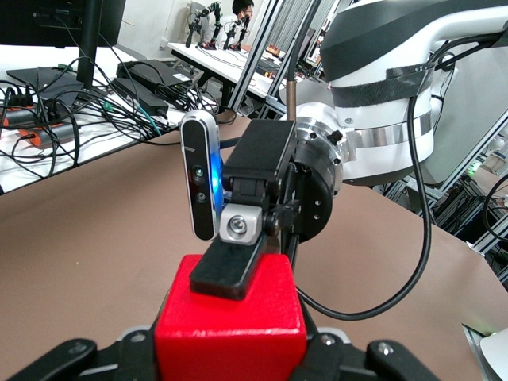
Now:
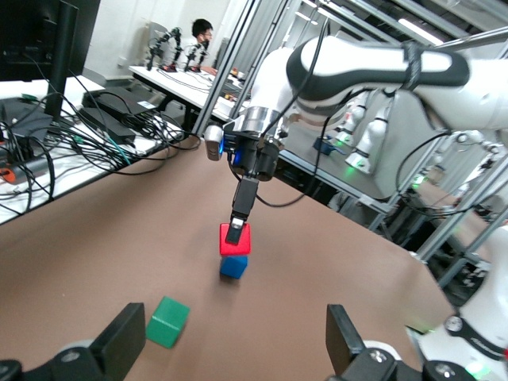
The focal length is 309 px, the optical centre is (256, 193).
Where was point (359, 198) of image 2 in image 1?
[407, 183]
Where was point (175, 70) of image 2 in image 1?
[214, 47]
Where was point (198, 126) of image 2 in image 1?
[233, 101]
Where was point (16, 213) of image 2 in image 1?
[39, 177]
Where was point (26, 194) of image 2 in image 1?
[50, 159]
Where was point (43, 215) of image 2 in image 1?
[65, 180]
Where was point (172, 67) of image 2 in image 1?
[211, 45]
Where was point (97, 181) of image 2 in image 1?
[124, 150]
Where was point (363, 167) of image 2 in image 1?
hidden
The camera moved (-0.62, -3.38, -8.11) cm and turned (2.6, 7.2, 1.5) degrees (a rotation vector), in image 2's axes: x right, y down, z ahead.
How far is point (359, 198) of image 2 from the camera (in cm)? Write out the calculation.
Same point in image 1: (407, 183)
Lens distortion: small
Corrected for the turn = (407, 183) rotated by (-2.6, -7.2, -1.5) degrees = (361, 194)
Parallax in y = 194 - 198 = -4 px, too small to triangulate
Estimated depth ~ 221.5 cm
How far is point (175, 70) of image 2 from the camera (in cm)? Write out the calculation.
Same point in image 1: (214, 47)
Lens distortion: small
Corrected for the turn = (214, 47) rotated by (-2.6, -7.2, -1.5) degrees = (171, 62)
Parallax in y = 62 - 70 = -8 px, too small to triangulate
Estimated depth ~ 268.1 cm
